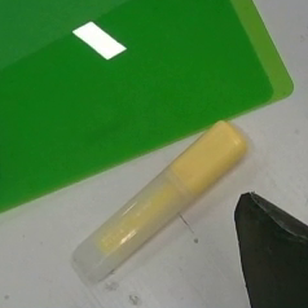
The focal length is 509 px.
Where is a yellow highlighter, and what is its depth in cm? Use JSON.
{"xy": [161, 200], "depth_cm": 28.2}
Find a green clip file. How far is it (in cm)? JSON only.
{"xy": [70, 12], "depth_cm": 35.0}
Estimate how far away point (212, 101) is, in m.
0.303
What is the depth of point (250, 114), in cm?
29.4
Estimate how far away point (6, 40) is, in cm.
35.9
